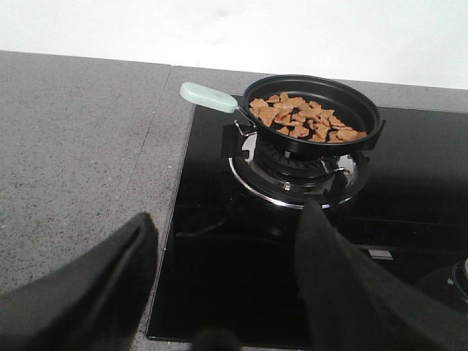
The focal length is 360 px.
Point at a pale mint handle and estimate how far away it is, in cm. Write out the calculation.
Pixel: (205, 96)
Edges: (181, 89), (238, 106)
Span in pixels = √((238 − 181)² + (106 − 89)²) = 59 px
True span ≈ 6.3 cm
Depth = focal length × true span ÷ span in pixels = 360 × 6.3 ÷ 59 = 38.4 cm
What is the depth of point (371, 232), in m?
0.40
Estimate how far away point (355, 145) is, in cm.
37.9
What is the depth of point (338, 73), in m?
0.69
